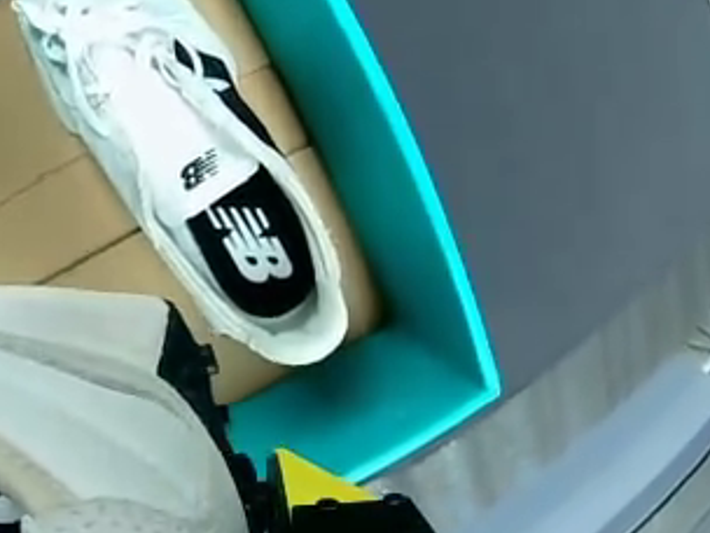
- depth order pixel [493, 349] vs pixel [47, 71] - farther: pixel [493, 349]
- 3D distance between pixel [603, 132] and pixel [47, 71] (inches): 19
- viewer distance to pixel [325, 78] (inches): 10
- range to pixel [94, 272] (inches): 12
